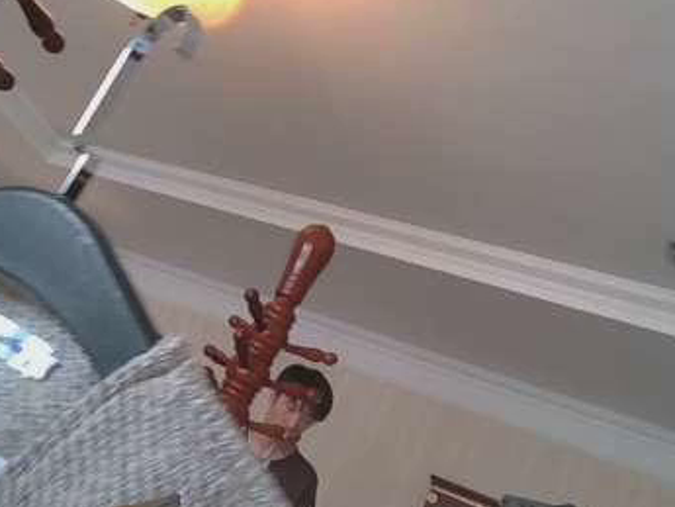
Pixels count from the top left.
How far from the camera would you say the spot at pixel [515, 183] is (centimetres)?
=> 272.4
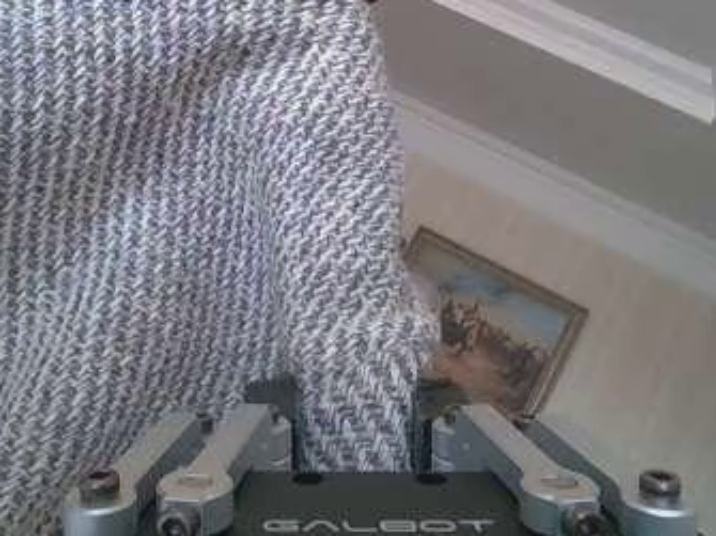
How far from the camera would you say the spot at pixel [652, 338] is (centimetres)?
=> 364.7
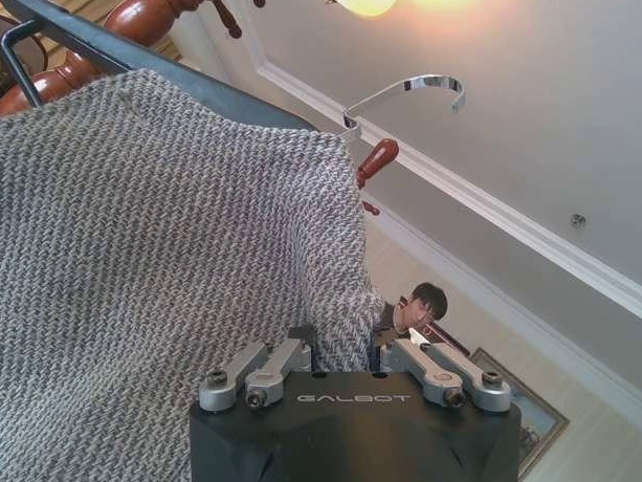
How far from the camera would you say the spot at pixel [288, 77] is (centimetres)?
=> 406.3
